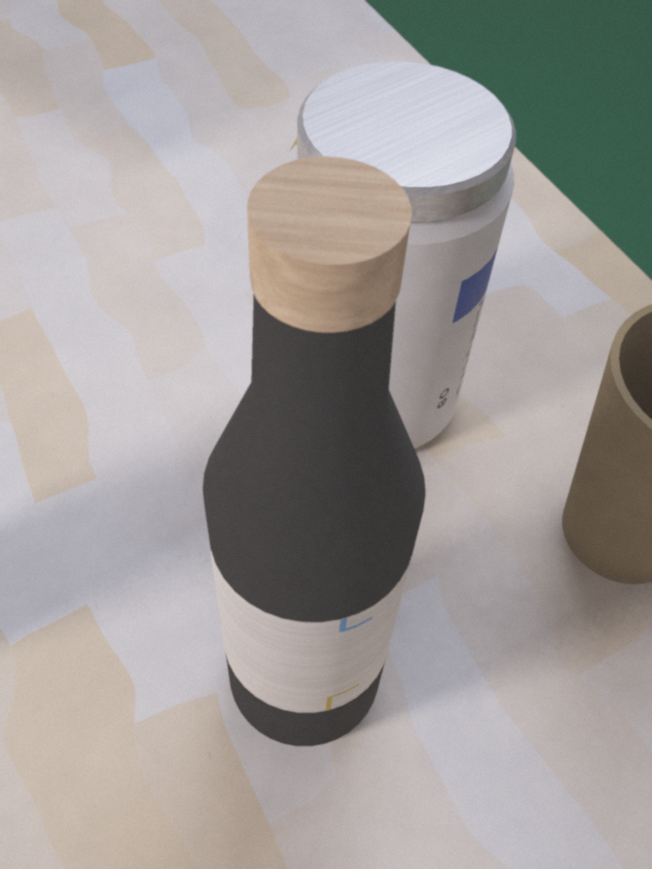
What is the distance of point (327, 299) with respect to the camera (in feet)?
0.51

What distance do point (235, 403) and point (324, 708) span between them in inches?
6.83

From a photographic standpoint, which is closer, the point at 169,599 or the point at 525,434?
the point at 169,599

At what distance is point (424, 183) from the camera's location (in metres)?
0.28

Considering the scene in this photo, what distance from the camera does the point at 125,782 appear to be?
0.32m

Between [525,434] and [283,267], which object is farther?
[525,434]

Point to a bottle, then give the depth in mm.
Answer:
(316, 456), 192 mm

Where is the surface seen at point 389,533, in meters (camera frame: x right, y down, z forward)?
(0.016, 0.025, 0.215)

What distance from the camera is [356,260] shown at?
149 mm

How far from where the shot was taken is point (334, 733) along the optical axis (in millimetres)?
321

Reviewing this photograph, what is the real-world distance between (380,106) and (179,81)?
1.044ft

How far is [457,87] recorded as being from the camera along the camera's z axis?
31.7 centimetres

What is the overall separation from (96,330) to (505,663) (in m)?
0.26

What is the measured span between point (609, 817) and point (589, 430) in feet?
0.47

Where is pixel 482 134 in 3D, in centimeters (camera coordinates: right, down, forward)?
(5.5, -10.5, 30.1)

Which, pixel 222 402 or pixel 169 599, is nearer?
pixel 169 599

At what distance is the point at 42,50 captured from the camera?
59.3 cm

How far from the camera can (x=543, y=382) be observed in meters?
0.44
